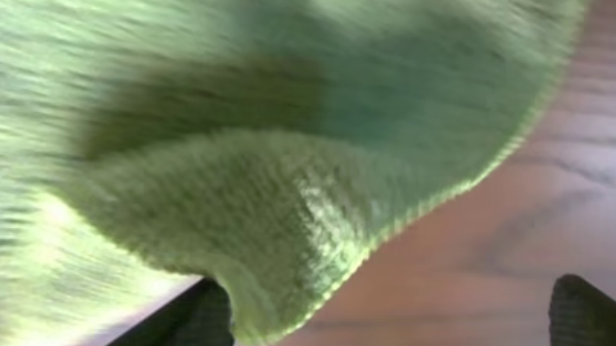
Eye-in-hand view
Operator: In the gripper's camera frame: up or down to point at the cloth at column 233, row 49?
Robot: up
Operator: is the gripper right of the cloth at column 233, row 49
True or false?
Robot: true
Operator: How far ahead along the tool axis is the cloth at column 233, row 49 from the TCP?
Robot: 4.6 centimeters
